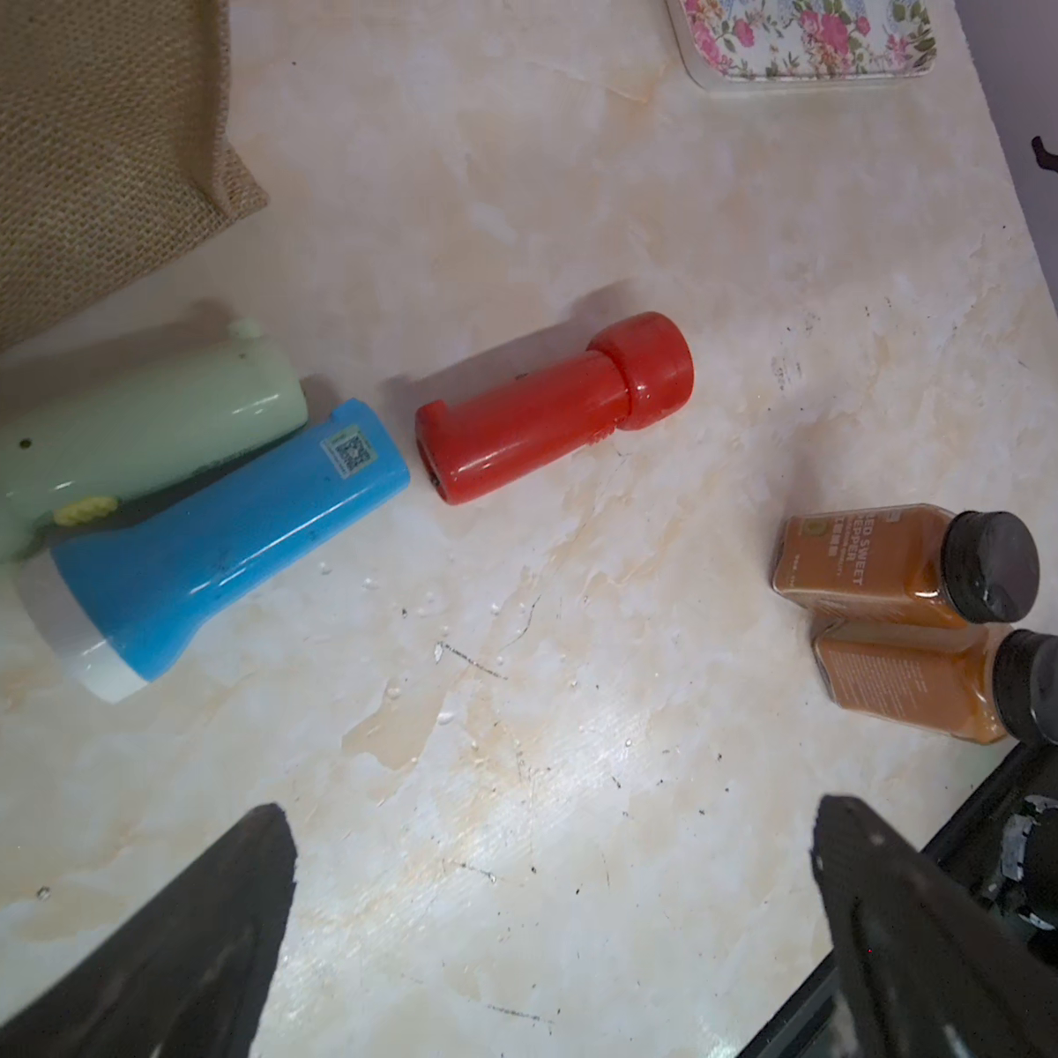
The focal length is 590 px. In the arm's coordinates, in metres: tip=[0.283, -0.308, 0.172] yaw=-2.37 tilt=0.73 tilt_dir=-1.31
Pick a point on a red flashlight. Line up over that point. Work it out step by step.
Red flashlight: pixel (486, 438)
Going straight down, the gripper lands at: (392, 697)
Offset right in the picture ≈ 0.026 m
Offset up in the picture ≈ 0.094 m
Picture right, in the arm's axes = (cos(yaw), sin(yaw)) = (cos(-2.37), sin(-2.37)) = (-0.717, -0.697)
Picture up, in the arm's axes = (-sin(yaw), cos(yaw)) = (0.697, -0.717)
Move = offset right × picture right + offset up × picture up = 0.026 × (-0.717, -0.697) + 0.094 × (0.697, -0.717) = (0.047, -0.086) m
New position = tip + move = (0.283, -0.308) + (0.047, -0.086) = (0.330, -0.394) m
Length of the move = √(0.047² + (-0.086)²) = 0.098 m
Lined up already (within 0.02 m)? 0.098 ≥ 0.02, so no
